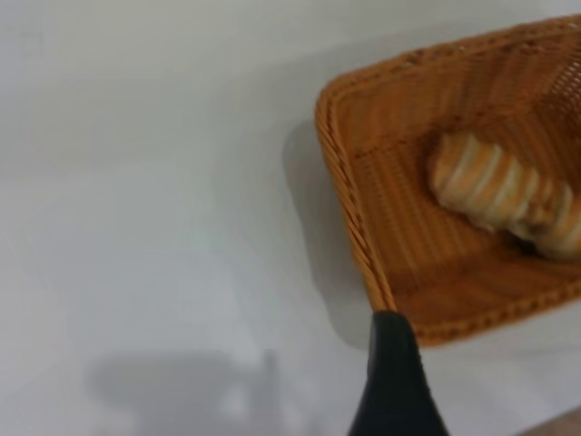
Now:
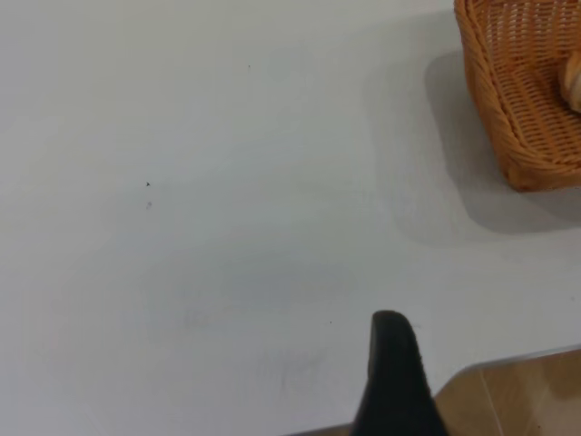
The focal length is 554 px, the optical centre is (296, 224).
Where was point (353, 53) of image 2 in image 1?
[197, 120]
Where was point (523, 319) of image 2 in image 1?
out of view
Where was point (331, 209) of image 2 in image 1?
[185, 345]
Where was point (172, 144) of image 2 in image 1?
out of view
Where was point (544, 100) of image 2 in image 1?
[411, 189]
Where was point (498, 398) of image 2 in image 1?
hidden
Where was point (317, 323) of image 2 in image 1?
out of view
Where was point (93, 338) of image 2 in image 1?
out of view
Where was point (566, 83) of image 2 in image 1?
[435, 182]
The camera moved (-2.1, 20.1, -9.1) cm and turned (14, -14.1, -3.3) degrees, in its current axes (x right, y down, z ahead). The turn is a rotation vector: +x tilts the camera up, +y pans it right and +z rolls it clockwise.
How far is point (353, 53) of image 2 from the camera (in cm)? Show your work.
In image 1: (197, 120)
Lens distortion: small
With the camera's turn undone = (197, 120) rotated by (-14, 14.1, 3.3) degrees = (338, 256)
Disparity in y = 256 - 53 = 203 px
Pixels from centre = 256 - 224 = 32 px
Depth = (focal length * move down - pixels from centre * move ahead) / disparity = (554 * 20.1 - 32 * (-9.1)) / 203 = (11135.4 - (-291.2)) / 203 = 11426.6 / 203 = 56.3 cm
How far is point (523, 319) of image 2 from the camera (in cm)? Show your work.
In image 1: out of view, so can't triangulate
Estimated depth ≈ 43.2 cm
